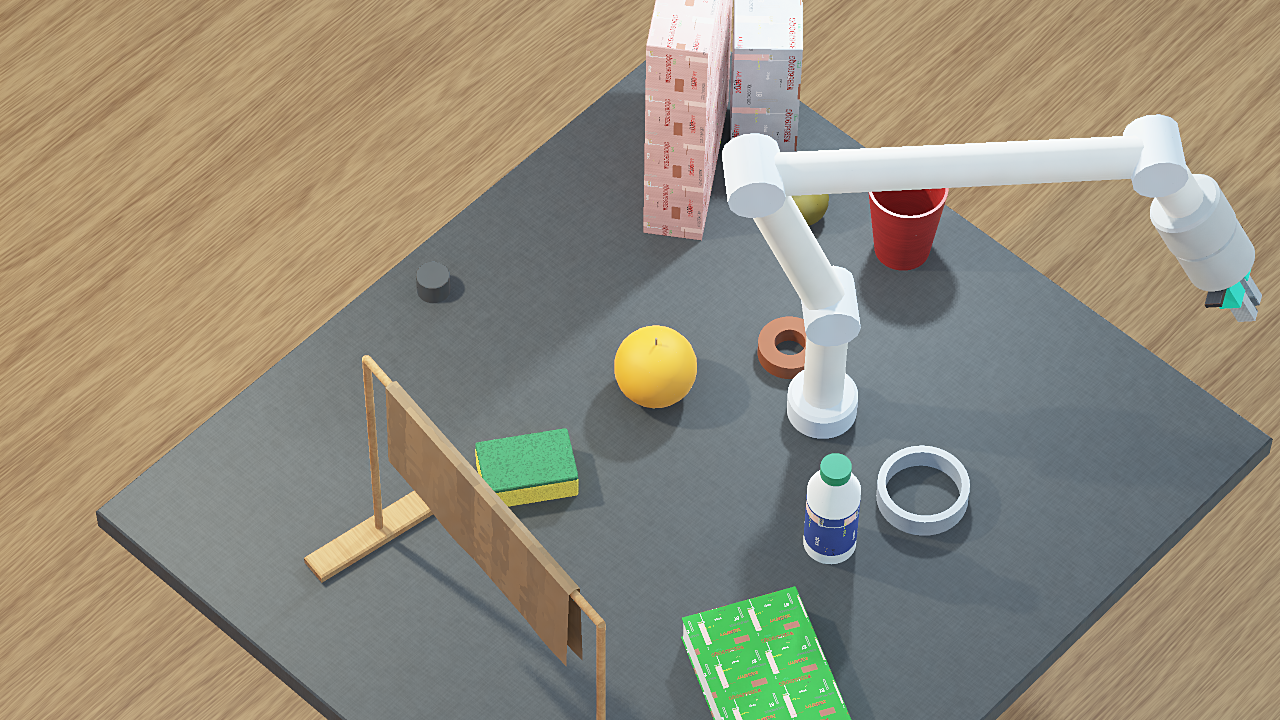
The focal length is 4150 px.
the cup near (905, 225) → the box near (767, 70) length (metres) = 0.22
the cup near (905, 225) z distance from camera (metres) = 4.23
range the surface at (809, 88) to the surface at (875, 200) (metres) = 1.08
measured distance the surface at (869, 412) to the surface at (726, 664) (metres) = 0.36
